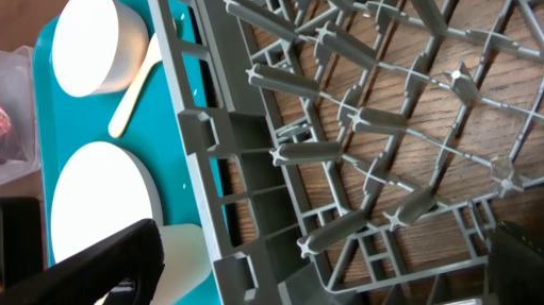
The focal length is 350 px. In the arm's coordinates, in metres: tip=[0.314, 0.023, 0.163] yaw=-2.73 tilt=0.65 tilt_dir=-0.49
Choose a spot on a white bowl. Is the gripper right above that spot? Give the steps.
White bowl: at (99, 46)
Going straight down, the gripper lands at: (426, 176)
Offset right in the image: about -0.323 m
Offset up in the image: about 0.120 m
Image right, in the arm's axes = (cos(yaw), sin(yaw)) = (cos(-2.73), sin(-2.73)) = (-0.916, -0.400)
Image up, in the arm's axes = (-sin(yaw), cos(yaw)) = (0.400, -0.916)
Move = offset right * image right + offset up * image up = -0.323 * (-0.916, -0.400) + 0.120 * (0.400, -0.916) = (0.344, 0.019) m
Goal = tip + move = (0.314, 0.023) + (0.344, 0.019) = (0.658, 0.042) m
Length of the move = sqrt(0.344^2 + 0.019^2) = 0.345 m
Lined up (within 0.02 m)? 0.345 >= 0.02, so no
